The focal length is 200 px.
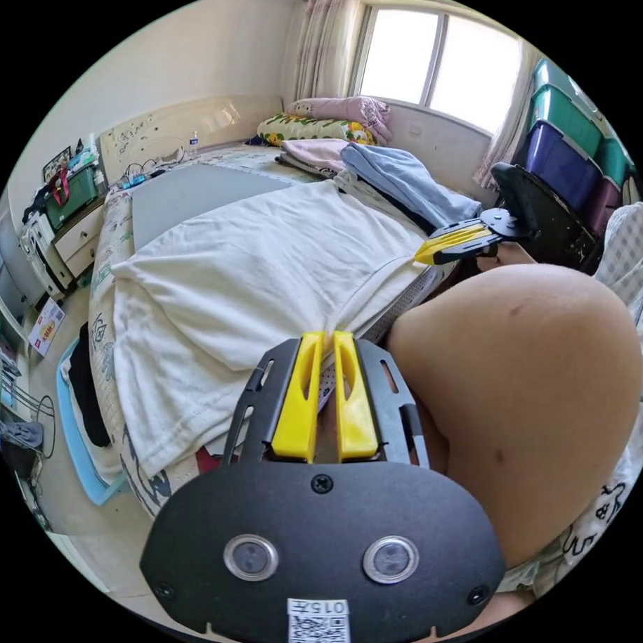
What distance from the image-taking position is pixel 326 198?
0.48 metres

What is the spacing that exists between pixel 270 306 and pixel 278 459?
0.634ft

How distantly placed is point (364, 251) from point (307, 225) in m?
0.13

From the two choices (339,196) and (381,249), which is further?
(339,196)

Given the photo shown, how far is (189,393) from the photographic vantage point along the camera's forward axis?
0.17 m

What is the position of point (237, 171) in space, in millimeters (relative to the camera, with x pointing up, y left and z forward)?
(706, 398, 723)

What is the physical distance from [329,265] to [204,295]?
0.19 m

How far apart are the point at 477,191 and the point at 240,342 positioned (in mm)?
2010

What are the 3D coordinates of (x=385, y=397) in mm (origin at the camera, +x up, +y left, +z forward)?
(-32, -27, 76)

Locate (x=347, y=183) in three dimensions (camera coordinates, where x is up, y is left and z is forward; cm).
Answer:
(46.2, -8.3, 56.3)

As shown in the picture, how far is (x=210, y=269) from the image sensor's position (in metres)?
0.25

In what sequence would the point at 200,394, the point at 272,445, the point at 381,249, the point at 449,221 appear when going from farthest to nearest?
the point at 449,221, the point at 381,249, the point at 200,394, the point at 272,445

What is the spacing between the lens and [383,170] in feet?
1.56

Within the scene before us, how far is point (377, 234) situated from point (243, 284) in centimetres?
29.5

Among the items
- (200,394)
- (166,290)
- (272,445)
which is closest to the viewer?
(272,445)

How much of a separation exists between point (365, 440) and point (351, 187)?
27.38 inches

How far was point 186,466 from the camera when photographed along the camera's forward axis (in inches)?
5.20

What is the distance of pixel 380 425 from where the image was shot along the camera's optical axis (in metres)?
0.07

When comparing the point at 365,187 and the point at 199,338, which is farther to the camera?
the point at 365,187

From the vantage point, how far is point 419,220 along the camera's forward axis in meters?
0.45

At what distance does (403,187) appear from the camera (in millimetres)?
449

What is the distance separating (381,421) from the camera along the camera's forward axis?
6.6cm

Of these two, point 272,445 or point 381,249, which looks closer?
point 272,445
